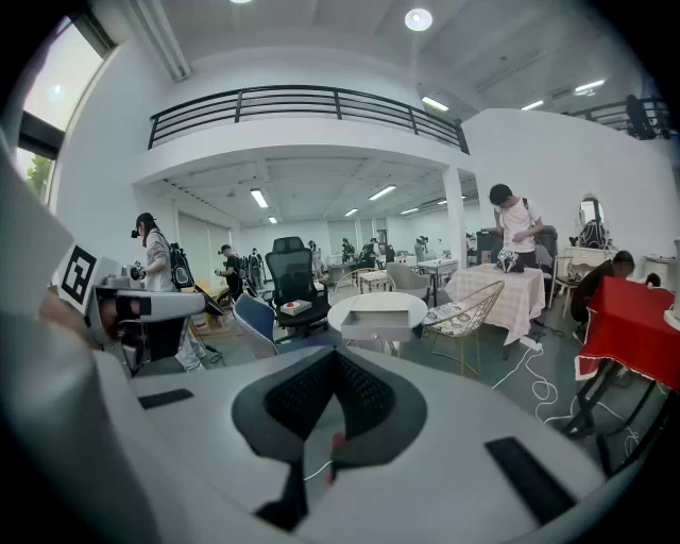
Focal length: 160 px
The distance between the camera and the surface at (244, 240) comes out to 5.20 m.
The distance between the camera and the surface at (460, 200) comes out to 2.56 m.
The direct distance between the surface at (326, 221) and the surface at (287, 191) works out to 2.04 m.
